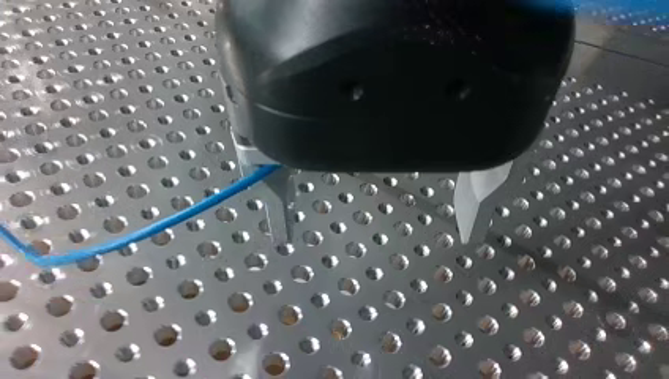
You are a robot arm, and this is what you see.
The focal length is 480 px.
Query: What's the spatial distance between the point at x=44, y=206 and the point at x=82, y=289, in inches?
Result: 1.8
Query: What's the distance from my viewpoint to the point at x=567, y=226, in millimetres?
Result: 250
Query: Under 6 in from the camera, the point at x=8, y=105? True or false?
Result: false
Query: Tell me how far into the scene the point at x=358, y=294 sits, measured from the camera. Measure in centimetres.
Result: 19.9
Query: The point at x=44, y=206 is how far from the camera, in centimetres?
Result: 20.0
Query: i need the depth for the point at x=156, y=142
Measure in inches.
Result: 9.3
